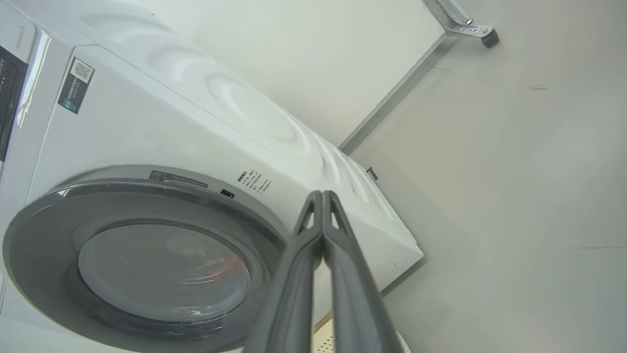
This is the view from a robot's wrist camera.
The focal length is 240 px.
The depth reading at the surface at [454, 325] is 42.4 centimetres.
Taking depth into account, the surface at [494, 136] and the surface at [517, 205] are 18.9 centimetres apart.
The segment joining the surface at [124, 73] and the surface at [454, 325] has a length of 62.9 centimetres.
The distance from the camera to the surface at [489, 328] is 38.2 centimetres.
